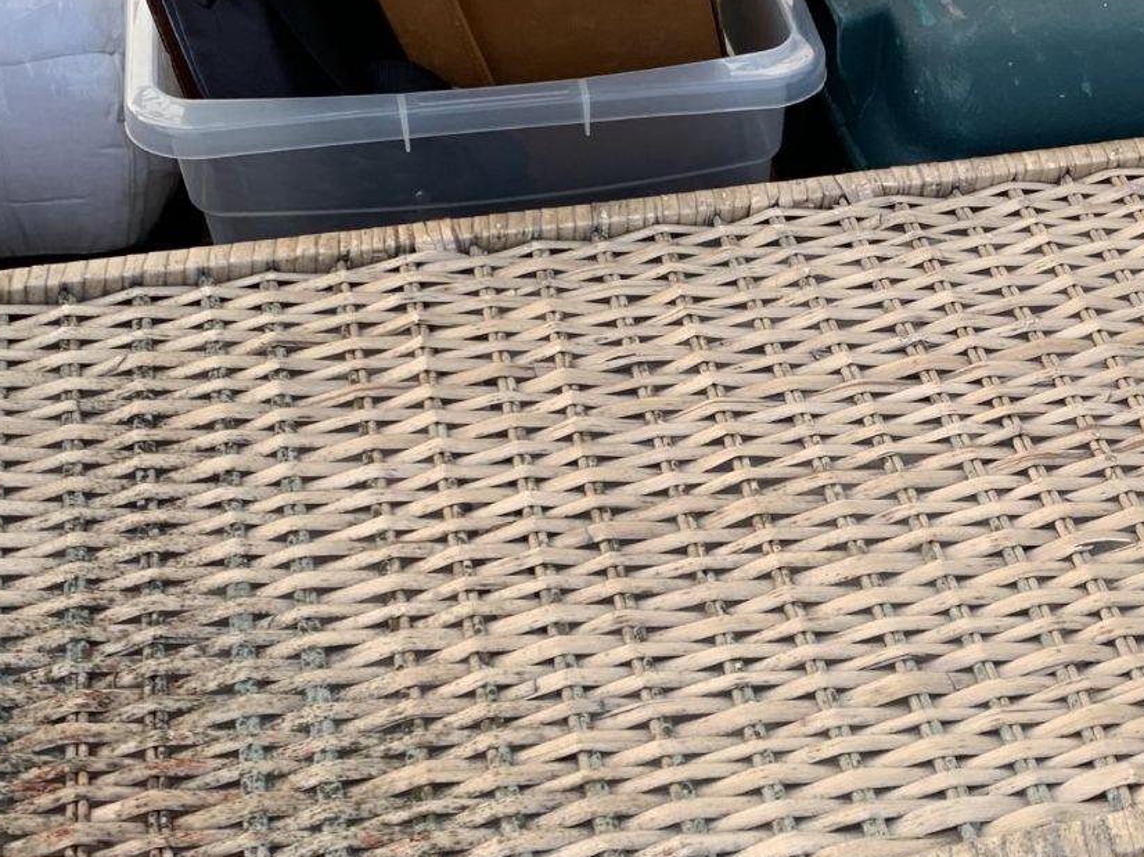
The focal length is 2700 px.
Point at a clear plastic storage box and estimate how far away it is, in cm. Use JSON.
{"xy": [506, 118], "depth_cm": 147.2}
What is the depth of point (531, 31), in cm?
145.2
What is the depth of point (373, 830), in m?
1.150
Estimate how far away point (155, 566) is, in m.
1.250
